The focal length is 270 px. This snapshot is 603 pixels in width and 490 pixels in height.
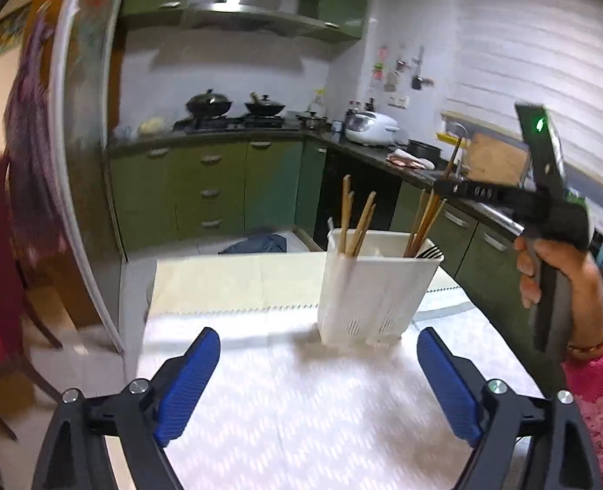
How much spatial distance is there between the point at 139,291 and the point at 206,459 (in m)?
1.460

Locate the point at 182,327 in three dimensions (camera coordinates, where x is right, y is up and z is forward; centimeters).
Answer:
(-18.4, -12.2, 37.0)

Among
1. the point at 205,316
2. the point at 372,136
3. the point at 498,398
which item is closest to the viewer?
the point at 498,398

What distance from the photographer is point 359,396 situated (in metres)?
0.301

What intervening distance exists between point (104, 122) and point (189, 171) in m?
0.652

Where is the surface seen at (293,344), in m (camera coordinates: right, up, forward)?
(-0.013, -0.142, 0.368)

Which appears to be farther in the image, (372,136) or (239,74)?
(239,74)

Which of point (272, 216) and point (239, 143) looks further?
point (272, 216)

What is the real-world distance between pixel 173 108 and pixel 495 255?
2151 mm

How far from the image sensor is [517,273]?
27.30 inches

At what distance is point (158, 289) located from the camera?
0.433 metres

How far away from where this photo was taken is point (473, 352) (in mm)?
365

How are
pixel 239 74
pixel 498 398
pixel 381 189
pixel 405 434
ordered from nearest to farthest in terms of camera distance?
pixel 498 398 → pixel 405 434 → pixel 381 189 → pixel 239 74

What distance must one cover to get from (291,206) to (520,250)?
74.33 inches

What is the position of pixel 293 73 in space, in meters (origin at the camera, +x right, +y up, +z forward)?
(-0.088, 1.469, 1.969)

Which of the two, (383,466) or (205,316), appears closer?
(383,466)

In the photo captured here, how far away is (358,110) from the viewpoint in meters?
1.878

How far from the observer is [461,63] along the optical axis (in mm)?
1183

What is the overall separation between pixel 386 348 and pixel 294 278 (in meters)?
0.212

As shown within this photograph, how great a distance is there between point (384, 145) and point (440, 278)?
1216 millimetres

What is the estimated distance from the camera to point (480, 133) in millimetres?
1208

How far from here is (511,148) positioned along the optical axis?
1.049m

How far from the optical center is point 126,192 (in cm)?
136.5
